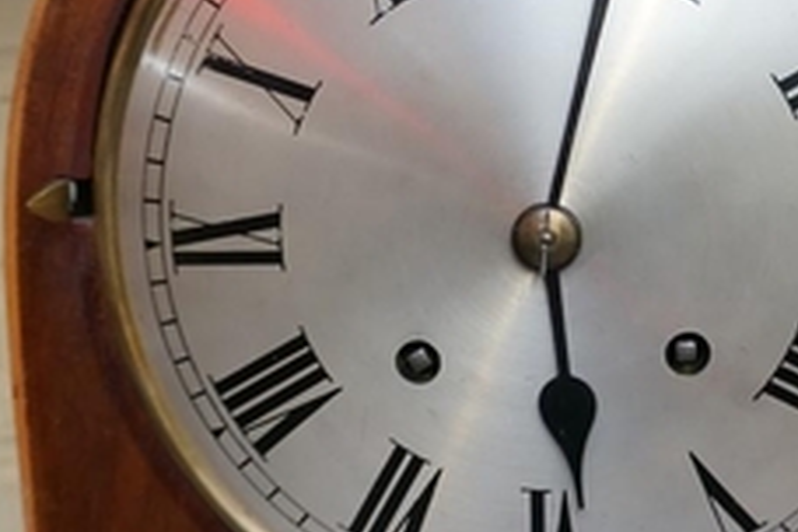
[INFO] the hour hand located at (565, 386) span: 2.4 inches
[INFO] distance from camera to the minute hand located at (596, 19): 17.5 inches
